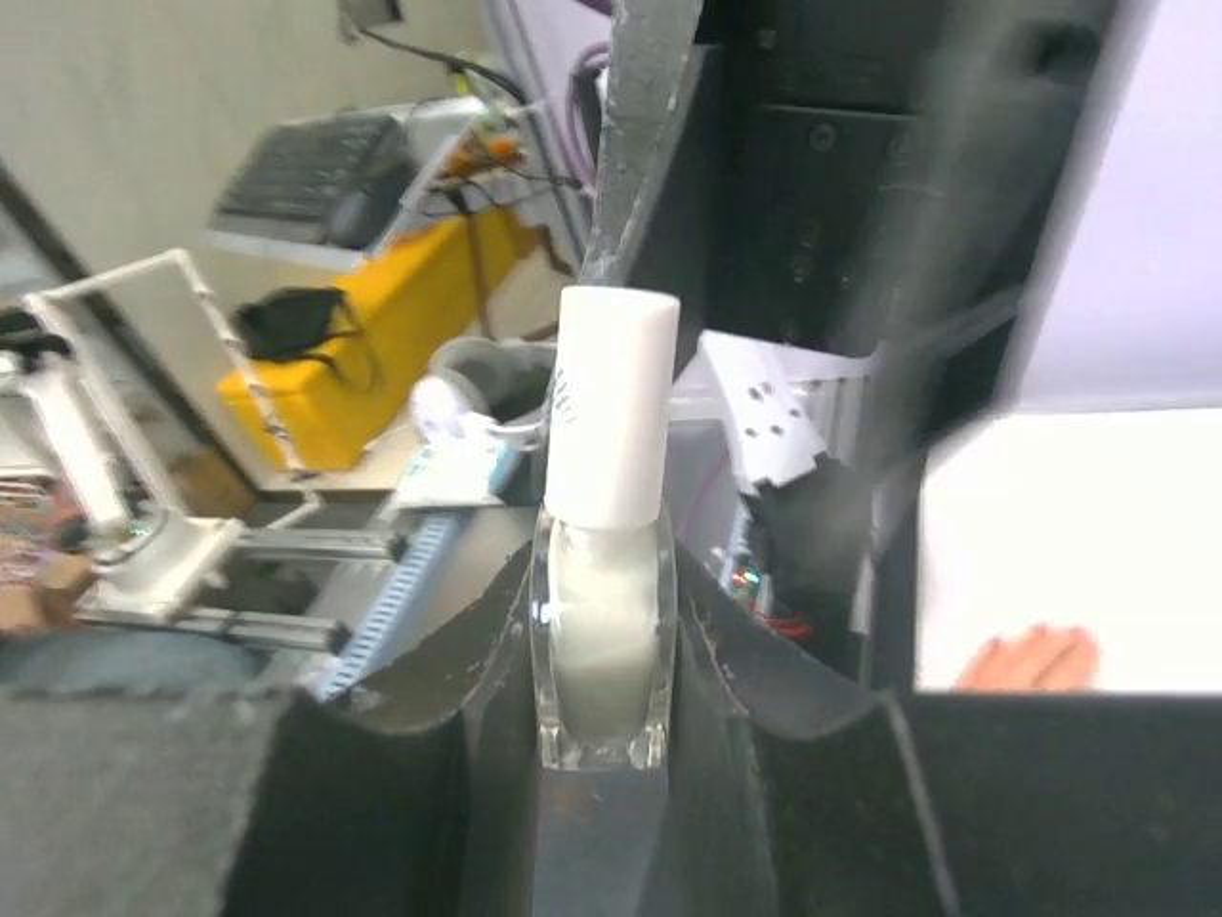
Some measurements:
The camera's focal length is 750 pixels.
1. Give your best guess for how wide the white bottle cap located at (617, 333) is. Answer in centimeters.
1.7
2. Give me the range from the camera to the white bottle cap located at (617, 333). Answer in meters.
0.103
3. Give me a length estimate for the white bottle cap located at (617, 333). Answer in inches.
1.4
